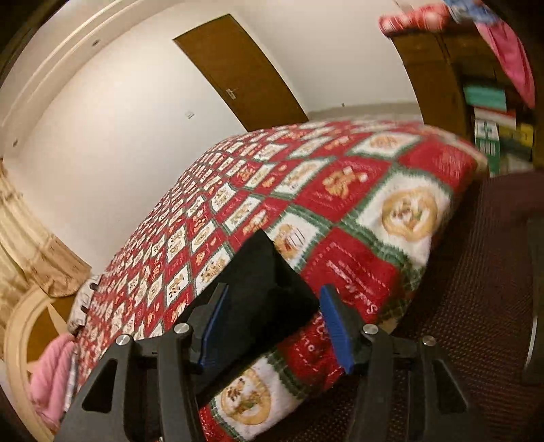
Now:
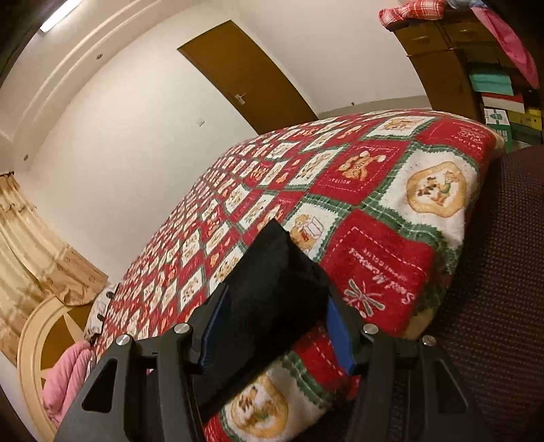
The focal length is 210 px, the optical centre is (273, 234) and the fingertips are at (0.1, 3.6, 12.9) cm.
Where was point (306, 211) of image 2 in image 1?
[290, 222]
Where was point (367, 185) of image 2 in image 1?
[347, 203]
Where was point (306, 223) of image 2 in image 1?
[289, 233]
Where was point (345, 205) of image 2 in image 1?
[325, 221]
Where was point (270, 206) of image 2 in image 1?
[256, 210]
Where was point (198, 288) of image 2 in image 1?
[185, 285]
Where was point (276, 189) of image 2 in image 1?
[262, 194]
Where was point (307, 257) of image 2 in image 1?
[289, 266]
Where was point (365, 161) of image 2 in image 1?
[348, 179]
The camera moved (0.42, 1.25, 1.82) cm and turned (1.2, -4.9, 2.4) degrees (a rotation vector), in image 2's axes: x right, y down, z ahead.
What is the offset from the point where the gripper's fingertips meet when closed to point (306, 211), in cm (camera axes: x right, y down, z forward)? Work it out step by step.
Same point in image 1: (290, 222)
Lens distortion: small
Without the rotation = (290, 222) rotated by (-1.2, 4.9, -2.4) degrees = (308, 225)
Parallax in y = 225 - 211 = 14 px
Pixels from centre = 225 - 234 = -9 px
Depth = (focal length · move down - pixels from centre · move ahead) / parallax = (210 · 1.25 - (-9) · 1.82) / 14 = (262.5 - (-16.38)) / 14 = 278.88 / 14 = 19.9 cm
Right of the camera = (x - centre x) · depth / focal length = (306 - 273) · 19.9 / 210 = 3.1 cm
Down from the camera = (y - centre y) · depth / focal length = (211 - 234) · 19.9 / 210 = -2.2 cm
From the fingertips = (right, down, depth) - fingertips = (3.1, -2.2, 19.9) - (0.1, 3.6, 12.9) = (3.0, -5.8, 7.0) cm
Between the fingers? no
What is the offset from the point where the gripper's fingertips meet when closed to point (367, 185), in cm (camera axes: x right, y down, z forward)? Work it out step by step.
Same point in image 1: (347, 203)
Lens distortion: too large to triangulate
Depth by eye ≈ 15.4 cm
Right of the camera ≈ 7.6 cm
Down from the camera ≈ -4.0 cm
From the fingertips = (right, down, depth) - fingertips = (7.6, -4.0, 15.4) - (0.1, 3.6, 12.9) = (7.5, -7.6, 2.5) cm
Between the fingers? no
